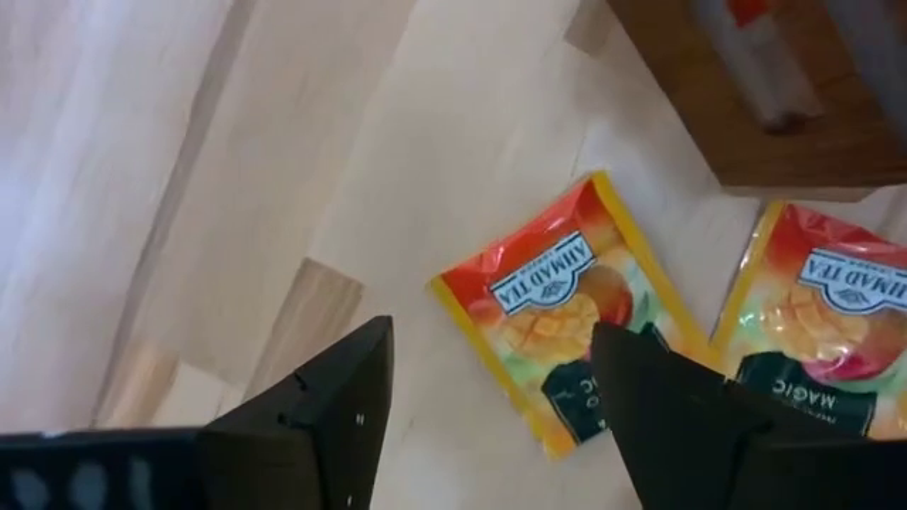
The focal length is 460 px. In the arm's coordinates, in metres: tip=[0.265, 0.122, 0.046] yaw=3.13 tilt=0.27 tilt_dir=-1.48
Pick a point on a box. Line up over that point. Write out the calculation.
Box: at (750, 98)
Going straight down, the gripper lands at: (492, 308)
Error right in the image ≈ 0.061 m
Error up in the image ≈ 0.058 m
Image right, in the arm's axes = (cos(yaw), sin(yaw)) = (cos(3.13), sin(3.13)) = (-1.000, 0.012)
Image up, in the arm's axes = (-sin(yaw), cos(yaw)) = (-0.012, -1.000)
Move = error right × image right + error up × image up = 0.061 × (-1.000, 0.012) + 0.058 × (-0.012, -1.000) = (-0.062, -0.057) m
Goal = tip + move = (0.265, 0.122) + (-0.062, -0.057) = (0.203, 0.065) m
Distance to move = √((-0.062)² + (-0.057)²) = 0.084 m
Lined up before moving (within 0.02 m)? 0.084 ≥ 0.02, so no
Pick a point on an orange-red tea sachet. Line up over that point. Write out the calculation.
Orange-red tea sachet: at (563, 308)
Going straight down, the gripper lands at: (492, 308)
Error right in the image ≈ 0.023 m
Error up in the image ≈ 0.000 m
Image right, in the arm's axes = (cos(yaw), sin(yaw)) = (cos(3.13), sin(3.13)) = (-1.000, 0.012)
Image up, in the arm's axes = (-sin(yaw), cos(yaw)) = (-0.012, -1.000)
Move = error right × image right + error up × image up = 0.023 × (-1.000, 0.012) + 0.000 × (-0.012, -1.000) = (-0.023, 0.000) m
Goal = tip + move = (0.265, 0.122) + (-0.023, 0.000) = (0.242, 0.122) m
Distance to move = √((-0.023)² + 0.000²) = 0.023 m
Lined up before moving (within 0.02 m)? 0.023 ≥ 0.02, so no
